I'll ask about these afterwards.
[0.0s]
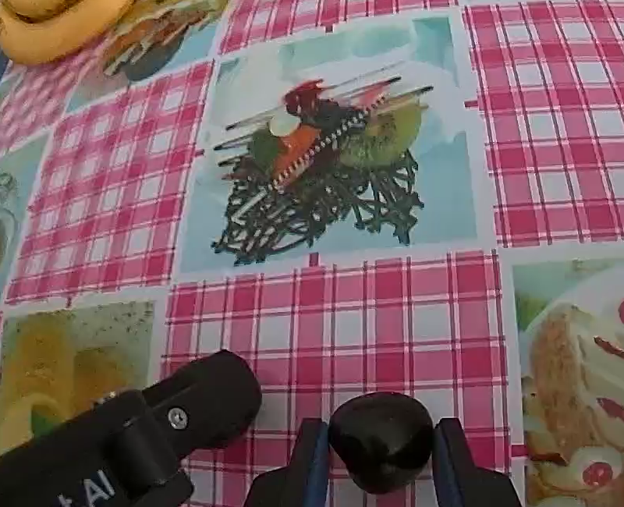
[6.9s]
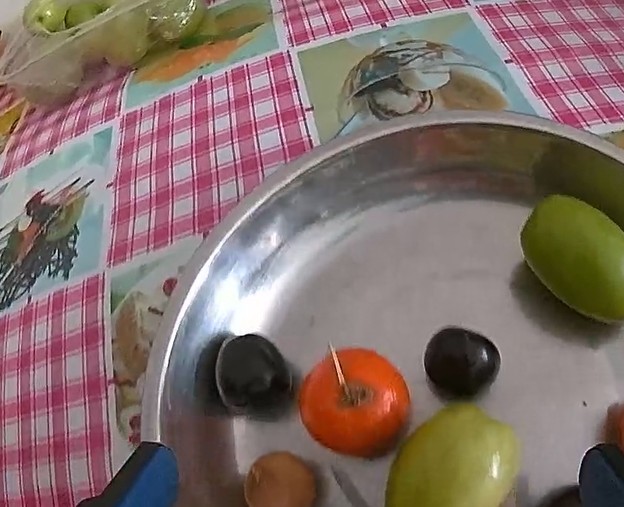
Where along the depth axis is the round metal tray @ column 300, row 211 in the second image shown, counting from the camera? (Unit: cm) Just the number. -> 19.7
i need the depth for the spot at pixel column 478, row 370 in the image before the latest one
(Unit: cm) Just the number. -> 12.8
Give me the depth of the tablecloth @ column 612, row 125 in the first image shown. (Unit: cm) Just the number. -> 14.3
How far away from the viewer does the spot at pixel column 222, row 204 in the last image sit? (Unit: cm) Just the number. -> 23.7
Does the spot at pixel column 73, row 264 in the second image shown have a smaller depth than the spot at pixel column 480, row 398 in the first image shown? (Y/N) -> N.
